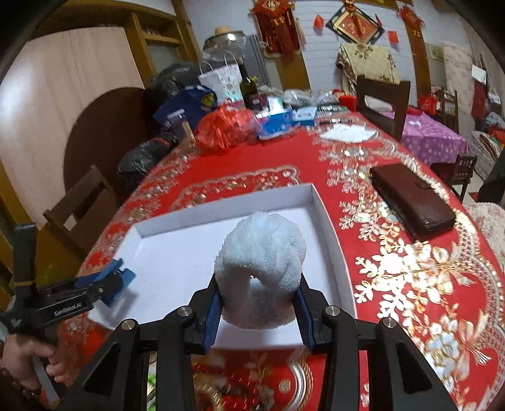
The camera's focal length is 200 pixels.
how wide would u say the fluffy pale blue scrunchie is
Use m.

0.044

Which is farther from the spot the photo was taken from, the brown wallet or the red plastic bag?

red plastic bag

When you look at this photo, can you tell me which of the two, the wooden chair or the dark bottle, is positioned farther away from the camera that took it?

dark bottle

